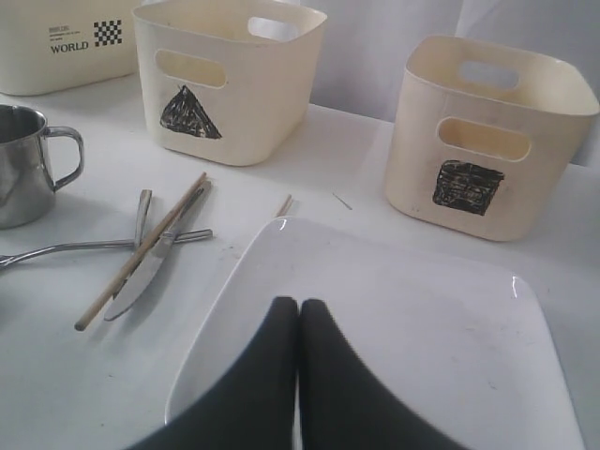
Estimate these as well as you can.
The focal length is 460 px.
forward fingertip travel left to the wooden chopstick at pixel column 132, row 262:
22.9 centimetres
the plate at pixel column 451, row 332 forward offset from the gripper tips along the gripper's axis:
19.9 centimetres
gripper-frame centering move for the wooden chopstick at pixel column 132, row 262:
left by 12.9 centimetres, down by 9.9 centimetres
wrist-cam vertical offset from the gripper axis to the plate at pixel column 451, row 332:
down by 14.5 centimetres
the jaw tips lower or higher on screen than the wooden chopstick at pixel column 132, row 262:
lower
